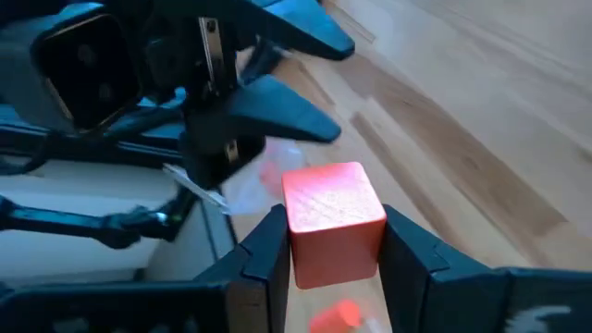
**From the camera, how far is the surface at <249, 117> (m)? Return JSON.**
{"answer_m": 0.152}

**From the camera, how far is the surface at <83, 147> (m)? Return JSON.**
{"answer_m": 0.516}

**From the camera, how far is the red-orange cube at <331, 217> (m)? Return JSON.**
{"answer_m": 0.090}

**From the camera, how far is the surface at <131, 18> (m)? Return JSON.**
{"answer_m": 0.137}

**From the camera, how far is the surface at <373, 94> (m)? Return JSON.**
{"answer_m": 0.379}

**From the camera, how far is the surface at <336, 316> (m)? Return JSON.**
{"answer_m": 0.345}

